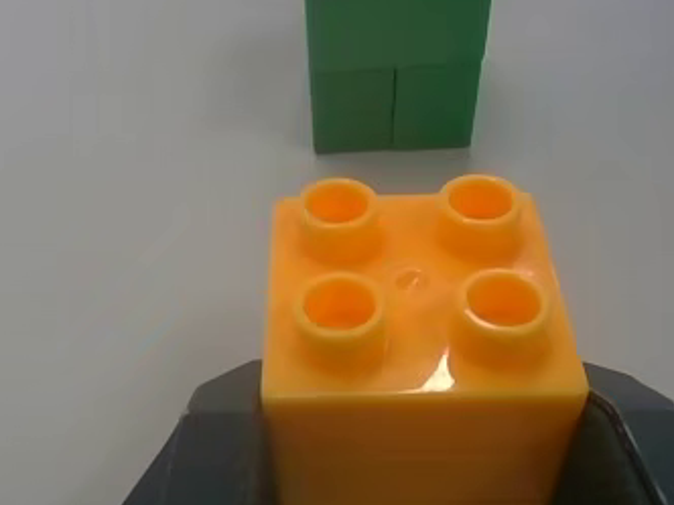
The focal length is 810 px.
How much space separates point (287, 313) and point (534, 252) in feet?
0.09

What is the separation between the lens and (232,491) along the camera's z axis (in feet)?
0.22

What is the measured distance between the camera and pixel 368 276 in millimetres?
88

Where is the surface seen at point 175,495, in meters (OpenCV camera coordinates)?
(-0.014, 0.021, 0.067)

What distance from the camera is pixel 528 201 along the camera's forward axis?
0.314ft

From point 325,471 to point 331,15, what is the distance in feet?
0.28

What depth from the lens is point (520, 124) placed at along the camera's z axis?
0.16 m

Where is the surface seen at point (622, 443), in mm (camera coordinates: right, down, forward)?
(26, 18, 73)

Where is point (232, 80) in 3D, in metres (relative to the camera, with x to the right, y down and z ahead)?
(-0.022, -0.036, 0.173)

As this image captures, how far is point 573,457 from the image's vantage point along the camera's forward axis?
0.268ft

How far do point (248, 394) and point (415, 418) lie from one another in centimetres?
1.7

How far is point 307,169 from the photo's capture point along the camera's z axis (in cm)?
15.5

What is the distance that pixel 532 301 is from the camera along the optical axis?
0.259 feet

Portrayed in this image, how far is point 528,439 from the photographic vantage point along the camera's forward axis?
0.08 meters

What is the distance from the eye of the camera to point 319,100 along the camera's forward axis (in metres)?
0.15

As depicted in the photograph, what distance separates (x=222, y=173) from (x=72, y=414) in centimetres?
5.8
